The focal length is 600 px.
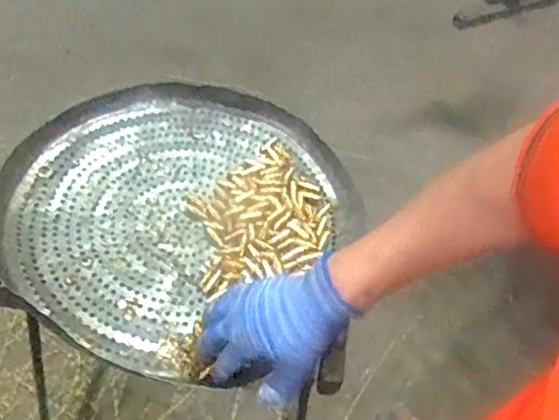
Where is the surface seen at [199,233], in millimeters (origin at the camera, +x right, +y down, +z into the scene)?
(-90, 27, 673)

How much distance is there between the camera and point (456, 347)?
4.580ft

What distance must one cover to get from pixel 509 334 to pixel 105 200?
3.485 ft

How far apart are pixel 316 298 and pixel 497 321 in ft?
3.442

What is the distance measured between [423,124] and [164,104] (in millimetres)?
1422

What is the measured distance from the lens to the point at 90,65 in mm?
2260

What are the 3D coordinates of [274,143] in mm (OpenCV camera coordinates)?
(-6, -84, 753)

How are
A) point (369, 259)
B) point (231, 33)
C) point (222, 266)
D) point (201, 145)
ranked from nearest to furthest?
point (369, 259) < point (222, 266) < point (201, 145) < point (231, 33)

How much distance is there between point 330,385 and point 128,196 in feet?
1.012

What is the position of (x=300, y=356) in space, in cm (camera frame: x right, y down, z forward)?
(1.7, 11.8, 48.2)

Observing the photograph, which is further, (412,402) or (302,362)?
(412,402)

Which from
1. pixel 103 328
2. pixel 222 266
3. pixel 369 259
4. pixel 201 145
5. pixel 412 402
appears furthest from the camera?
pixel 412 402

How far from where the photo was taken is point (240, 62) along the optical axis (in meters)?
2.143

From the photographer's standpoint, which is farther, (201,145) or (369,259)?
(201,145)

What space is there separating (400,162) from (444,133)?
0.202 meters

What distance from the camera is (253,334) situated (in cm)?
48.6

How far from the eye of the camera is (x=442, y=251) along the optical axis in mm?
438

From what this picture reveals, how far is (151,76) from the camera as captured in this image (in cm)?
228.1

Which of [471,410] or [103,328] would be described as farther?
[471,410]

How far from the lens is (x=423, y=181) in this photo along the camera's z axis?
1.947 m

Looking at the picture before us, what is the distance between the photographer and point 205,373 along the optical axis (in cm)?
55.3

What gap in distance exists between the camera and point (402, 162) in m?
2.010

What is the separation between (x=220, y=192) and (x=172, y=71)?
1667 millimetres
